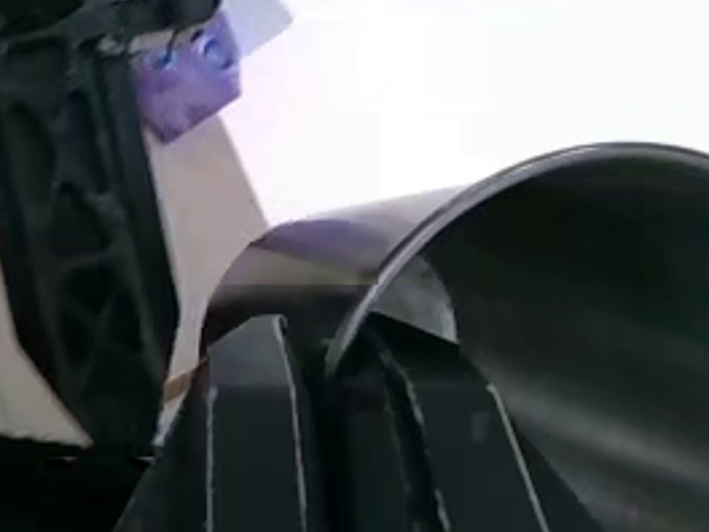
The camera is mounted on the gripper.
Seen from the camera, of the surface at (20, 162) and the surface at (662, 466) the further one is the surface at (20, 162).
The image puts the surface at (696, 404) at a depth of 4.9 inches.
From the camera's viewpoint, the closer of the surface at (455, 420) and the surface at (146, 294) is the surface at (455, 420).
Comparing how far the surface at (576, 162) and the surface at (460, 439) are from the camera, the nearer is the surface at (460, 439).
